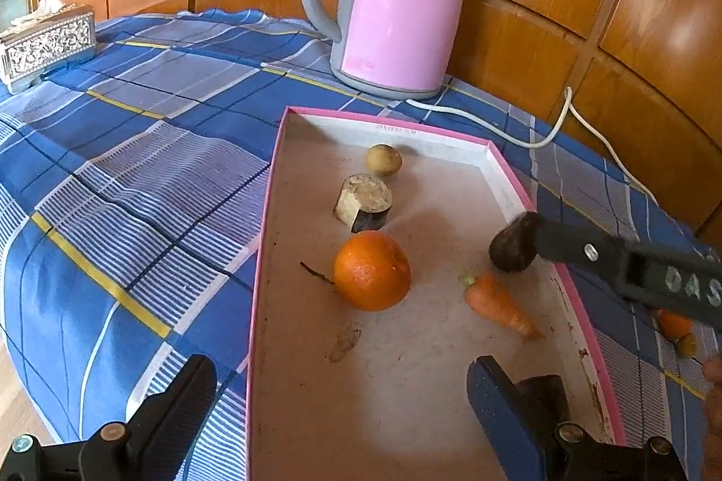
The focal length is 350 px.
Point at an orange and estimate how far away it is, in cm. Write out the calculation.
Pixel: (370, 264)
Opposite edges: (344, 244), (400, 300)
Apparent size = √((400 - 344)² + (300 - 244)²) = 79 px
Real size ≈ 3.8 cm
Depth = focal length · real size / apparent size = 350 · 3.8 / 79 = 16.8 cm
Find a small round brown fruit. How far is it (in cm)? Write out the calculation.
Pixel: (383, 160)
Opposite edges: (365, 156), (401, 165)
Apparent size = √((401 - 365)² + (165 - 156)²) = 37 px
Real size ≈ 2.8 cm
Depth = focal length · real size / apparent size = 350 · 2.8 / 37 = 26.5 cm
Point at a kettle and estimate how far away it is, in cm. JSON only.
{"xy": [393, 31], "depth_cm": 31.6}
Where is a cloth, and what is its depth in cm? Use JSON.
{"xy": [105, 194], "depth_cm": 21.0}
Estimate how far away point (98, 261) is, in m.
0.176
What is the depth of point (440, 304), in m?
0.199
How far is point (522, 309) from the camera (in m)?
0.206
